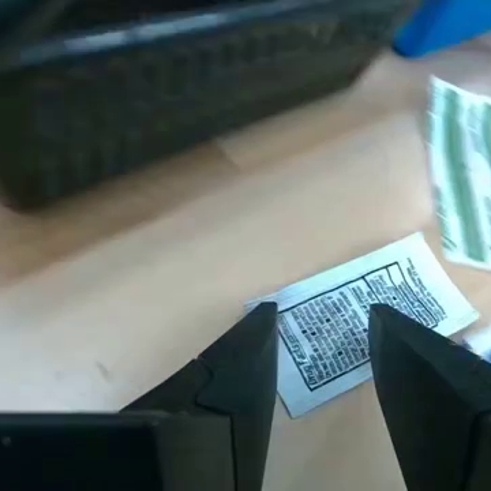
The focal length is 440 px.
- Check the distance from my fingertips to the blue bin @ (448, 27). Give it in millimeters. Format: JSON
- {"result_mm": 160}
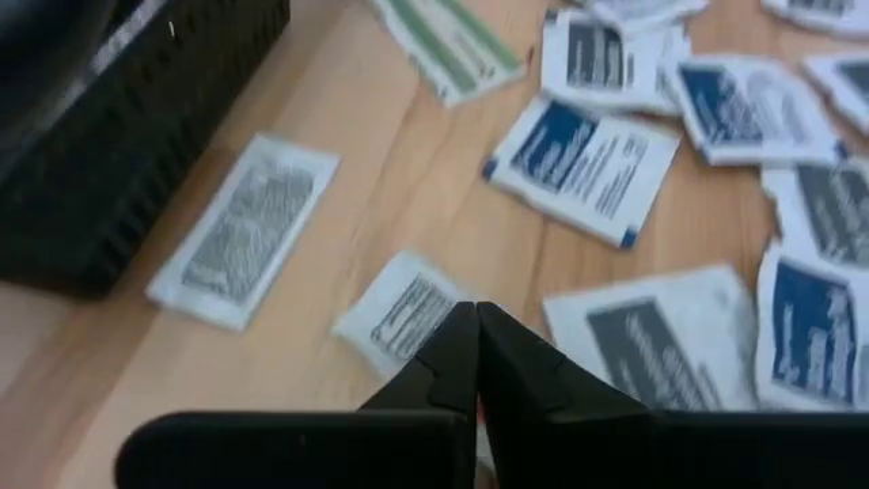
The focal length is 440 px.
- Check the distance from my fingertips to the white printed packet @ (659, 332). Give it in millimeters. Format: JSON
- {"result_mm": 49}
